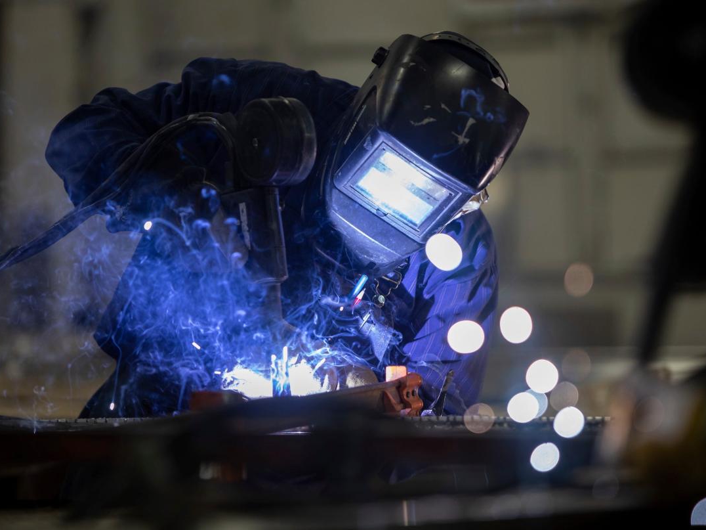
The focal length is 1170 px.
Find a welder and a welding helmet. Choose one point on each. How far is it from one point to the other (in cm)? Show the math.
Welder: pixel (326, 221), depth ≈ 150.4 cm
Welding helmet: pixel (416, 148), depth ≈ 137.1 cm
Gap in the image plane ≈ 14.0 cm
Depth gap = 150.4 − 137.1 = 13.3 cm
Distance = √(gap in the image plane² + depth gap²) = √(14.0² + 13.3²) = 19.3 cm
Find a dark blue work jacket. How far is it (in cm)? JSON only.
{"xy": [226, 322], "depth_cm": 150.8}
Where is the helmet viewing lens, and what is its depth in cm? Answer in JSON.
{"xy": [399, 188], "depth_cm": 143.0}
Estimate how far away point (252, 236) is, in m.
1.32
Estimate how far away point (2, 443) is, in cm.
112.1
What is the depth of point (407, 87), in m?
1.38
